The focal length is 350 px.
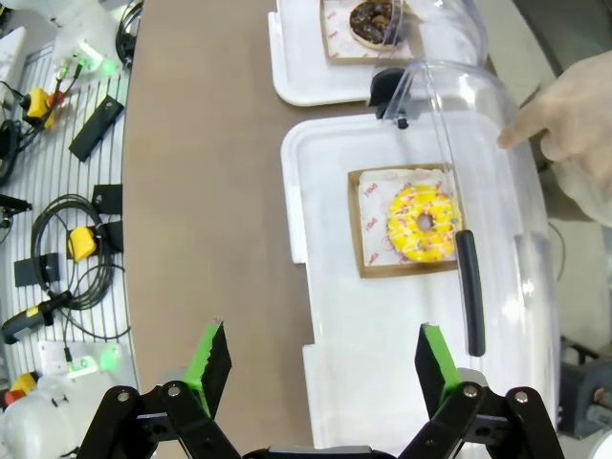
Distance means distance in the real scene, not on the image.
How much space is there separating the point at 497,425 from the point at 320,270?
35.2 centimetres

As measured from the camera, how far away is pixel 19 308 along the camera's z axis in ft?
1.945

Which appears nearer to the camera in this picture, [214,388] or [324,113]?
[214,388]

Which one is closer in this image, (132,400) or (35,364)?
(132,400)

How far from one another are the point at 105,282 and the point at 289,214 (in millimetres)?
422

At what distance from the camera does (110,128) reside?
64.3cm

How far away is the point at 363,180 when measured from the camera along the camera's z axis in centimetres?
43.5

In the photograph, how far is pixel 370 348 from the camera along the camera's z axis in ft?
1.363

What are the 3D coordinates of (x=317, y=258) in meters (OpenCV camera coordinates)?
(0.013, 0.026, 0.432)

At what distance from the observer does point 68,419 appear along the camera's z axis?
40.6 cm

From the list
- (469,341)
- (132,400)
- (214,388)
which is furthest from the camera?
(469,341)

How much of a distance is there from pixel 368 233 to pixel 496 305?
0.664ft

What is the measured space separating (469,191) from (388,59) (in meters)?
0.222

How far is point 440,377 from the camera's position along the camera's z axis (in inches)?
4.03

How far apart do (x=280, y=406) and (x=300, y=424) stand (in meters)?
0.036

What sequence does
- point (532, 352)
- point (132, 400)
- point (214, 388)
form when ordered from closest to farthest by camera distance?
point (132, 400), point (214, 388), point (532, 352)

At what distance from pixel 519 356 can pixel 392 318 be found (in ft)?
0.656

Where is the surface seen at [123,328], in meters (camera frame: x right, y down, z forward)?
(-0.354, 0.175, 0.592)

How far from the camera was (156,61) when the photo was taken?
0.490 m

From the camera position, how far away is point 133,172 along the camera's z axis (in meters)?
0.467

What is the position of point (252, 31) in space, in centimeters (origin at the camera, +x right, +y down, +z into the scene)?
(-8.8, -33.4, 48.7)

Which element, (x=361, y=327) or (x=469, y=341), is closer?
(x=469, y=341)

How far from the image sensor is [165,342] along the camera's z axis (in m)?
0.435
